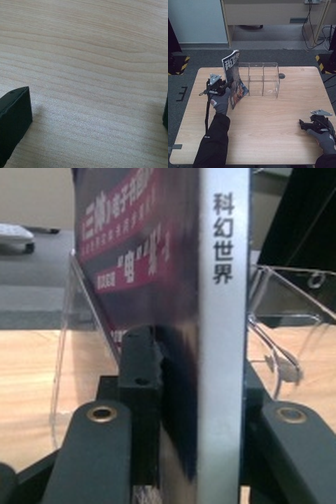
Tell me if the spot at pixel 56,209 is farther away than the spot at pixel 56,265.
[a] No
[b] Yes
Answer: a
From this vantage point, how far off is the spot at pixel 51,312?
[a] 145 cm
[b] 281 cm
Answer: a
Checking: how far is the spot at pixel 51,312 from the spot at pixel 65,170?
[a] 14 cm
[b] 7 cm
[c] 27 cm
[d] 54 cm
Answer: d
Quick one: the spot at pixel 335,317 nearer the lens than the spot at pixel 65,170?
[a] Yes
[b] No
Answer: a
What's the length of the vector from the spot at pixel 294,241 to the spot at pixel 56,265?
[a] 109 cm
[b] 226 cm
Answer: a
How far does the camera sit from the spot at pixel 294,241?
[a] 73 cm
[b] 147 cm
[c] 295 cm
Answer: b
